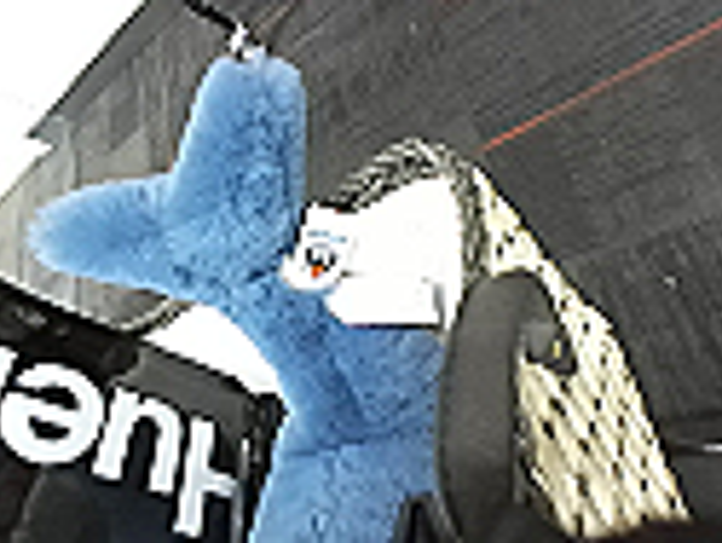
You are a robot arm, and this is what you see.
**How far away from the viewer does the spot at (129, 95) sit? In cm, please. Tell me briefly.**
Approximately 170.0 cm.

**How far does the camera sit from the spot at (609, 37)? In cm, please. Tell me briefly.**
The camera is 76.0 cm from the spot at (609, 37).

**How much distance separates the camera from the spot at (592, 118)? In cm, please. Tell me briefly.**
That's 75.3 cm.

**Please estimate how far the spot at (644, 164) lies from the spot at (164, 37). In cm, please. Tell me briefly.**
They're about 150.6 cm apart.

**I want to know how far the spot at (638, 106) is from the camera. In cm, please. Tell me briefly.**
Estimated at 71.7 cm.

**Depth-wise, how much farther is the spot at (164, 37) than the spot at (644, 164)? In cm, please. Tell me briefly.**
It's 92.4 cm deeper.

